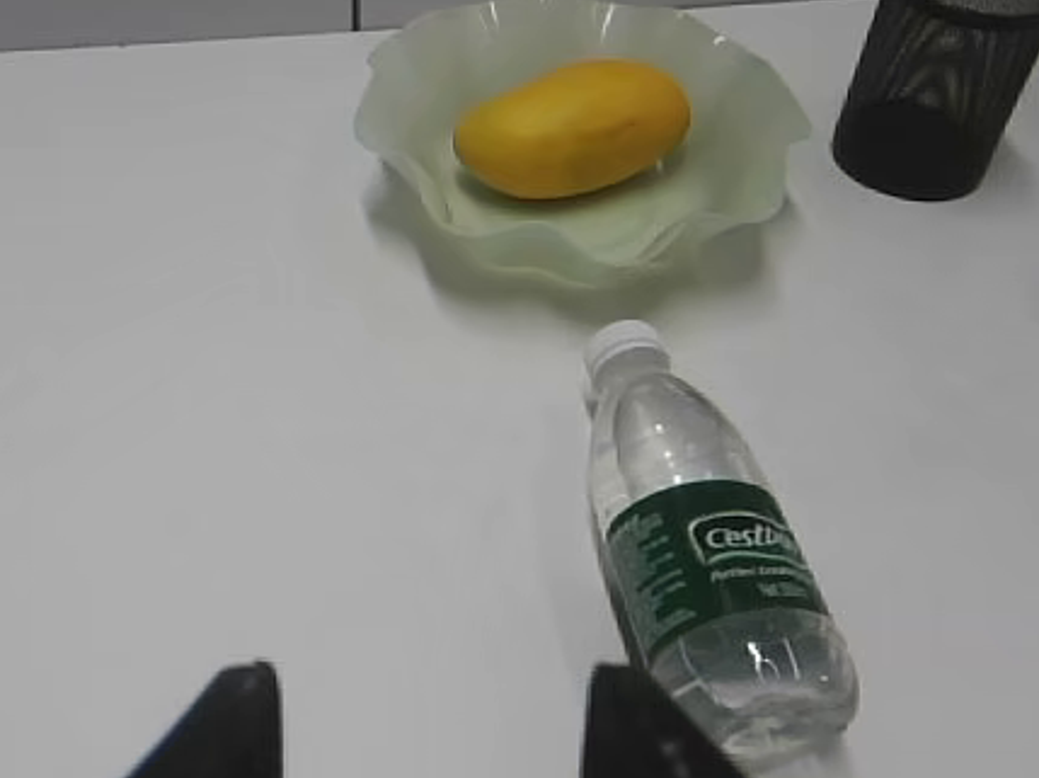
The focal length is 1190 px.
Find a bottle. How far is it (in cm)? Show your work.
Position in the image: (732, 631)
Edge pixels: (613, 580), (775, 505)
Size in pixels = √((775 − 613)² + (580 − 505)²) = 179 px
True size ≈ 5.8 cm
Depth = focal length × true size ÷ size in pixels = 1190 × 5.8 ÷ 179 = 38.6 cm
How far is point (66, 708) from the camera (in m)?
0.38
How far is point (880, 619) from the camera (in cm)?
41.6
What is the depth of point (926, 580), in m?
0.43
